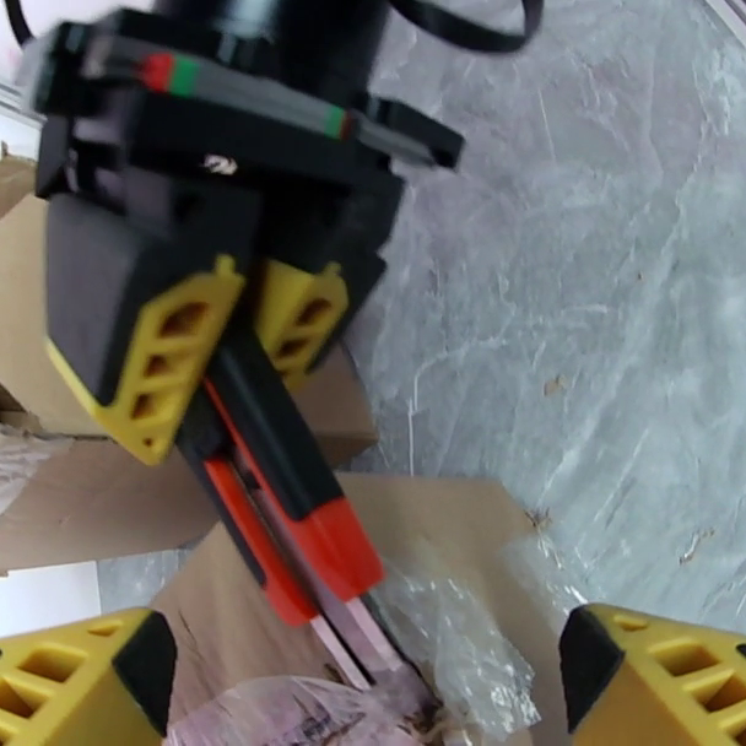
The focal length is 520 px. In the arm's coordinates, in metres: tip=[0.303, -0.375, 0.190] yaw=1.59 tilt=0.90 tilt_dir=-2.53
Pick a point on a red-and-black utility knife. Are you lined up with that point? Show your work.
Red-and-black utility knife: pixel (298, 517)
Going straight down, the gripper lands at: (410, 627)
Error right in the image ≈ -0.015 m
Error up in the image ≈ 0.024 m
Image right, in the arm's axes = (cos(yaw), sin(yaw)) = (cos(1.59), sin(1.59)) = (-0.019, 1.000)
Image up, in the arm's axes = (-sin(yaw), cos(yaw)) = (-1.000, -0.019)
Move = error right × image right + error up × image up = -0.015 × (-0.019, 1.000) + 0.024 × (-1.000, -0.019) = (-0.024, -0.015) m
Goal = tip + move = (0.303, -0.375) + (-0.024, -0.015) = (0.279, -0.390) m
Length of the move = √((-0.024)² + (-0.015)²) = 0.028 m
Lined up (within 0.02 m)? 0.028 ≥ 0.02, so no
